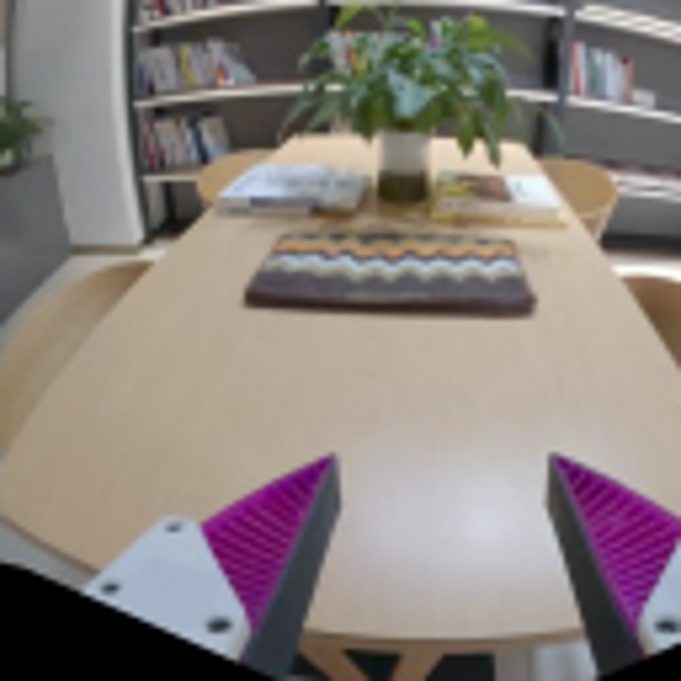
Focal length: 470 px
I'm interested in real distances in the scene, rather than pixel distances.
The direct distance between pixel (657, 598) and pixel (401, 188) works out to 31.4in.
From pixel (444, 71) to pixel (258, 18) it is 77.3in.
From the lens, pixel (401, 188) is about 31.2in away.
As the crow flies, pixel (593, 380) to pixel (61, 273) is 110.1in.
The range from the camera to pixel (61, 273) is 93.8in.
